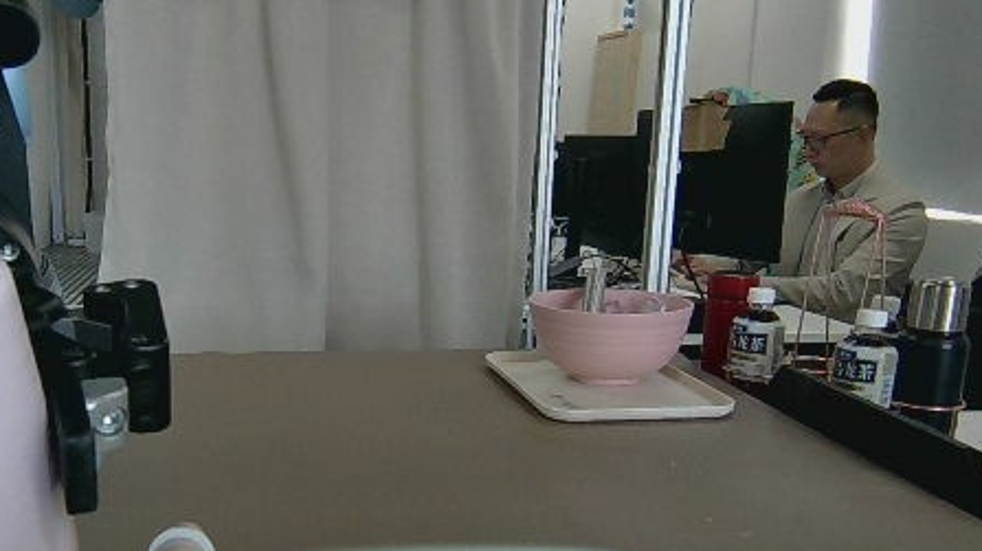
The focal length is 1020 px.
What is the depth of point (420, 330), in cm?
201.9
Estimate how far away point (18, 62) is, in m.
0.357
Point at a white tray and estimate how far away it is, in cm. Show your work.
Position in the image: (671, 396)
Edges: (508, 381), (732, 407)
Size in the image = √((732 − 508)² + (407 − 381)²) = 226 px
Real size ≈ 25.3 cm
Depth = focal length × real size ÷ size in the image = 1020 × 25.3 ÷ 226 = 114.2 cm
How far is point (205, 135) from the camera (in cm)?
190.0
